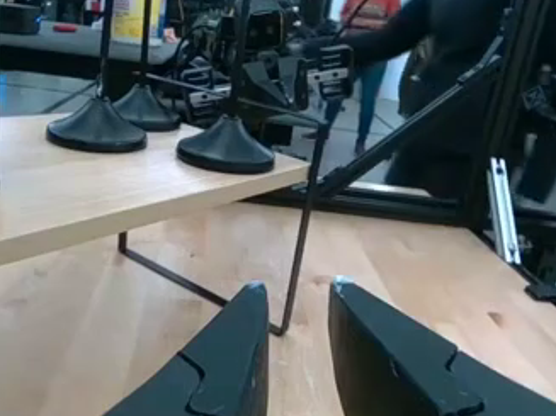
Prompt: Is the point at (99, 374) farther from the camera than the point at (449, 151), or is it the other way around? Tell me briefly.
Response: The point at (449, 151) is further.

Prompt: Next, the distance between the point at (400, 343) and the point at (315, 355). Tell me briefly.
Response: ~36.7 cm

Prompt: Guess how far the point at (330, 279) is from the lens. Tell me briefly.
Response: Roughly 56.8 cm from the viewpoint.

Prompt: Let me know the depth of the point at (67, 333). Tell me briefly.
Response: 39.9 cm.

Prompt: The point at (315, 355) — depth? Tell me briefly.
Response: 43.2 cm or so.

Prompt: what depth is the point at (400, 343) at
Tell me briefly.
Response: Approximately 7.8 cm.

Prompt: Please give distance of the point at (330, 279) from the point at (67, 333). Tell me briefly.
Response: It's about 27.0 cm.

